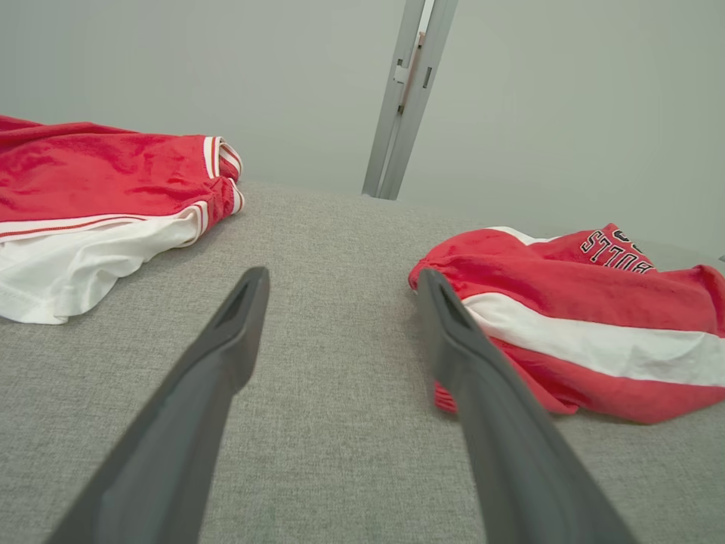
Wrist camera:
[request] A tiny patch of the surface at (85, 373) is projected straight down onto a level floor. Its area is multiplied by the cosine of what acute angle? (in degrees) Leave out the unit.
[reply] 0
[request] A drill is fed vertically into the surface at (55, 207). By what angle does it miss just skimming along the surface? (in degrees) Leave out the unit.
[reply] 84
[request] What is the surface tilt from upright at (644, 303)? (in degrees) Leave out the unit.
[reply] 54
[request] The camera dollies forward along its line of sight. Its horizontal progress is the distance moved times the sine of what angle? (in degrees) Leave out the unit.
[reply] 52
